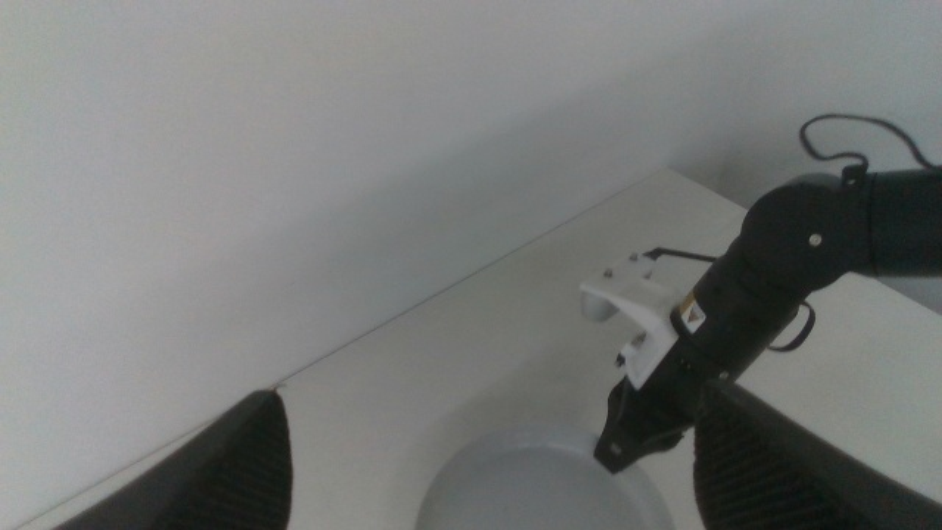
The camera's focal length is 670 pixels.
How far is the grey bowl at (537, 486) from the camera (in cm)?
59.1
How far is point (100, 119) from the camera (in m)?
0.429
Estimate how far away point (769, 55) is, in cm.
86.6
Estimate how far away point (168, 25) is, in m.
0.423
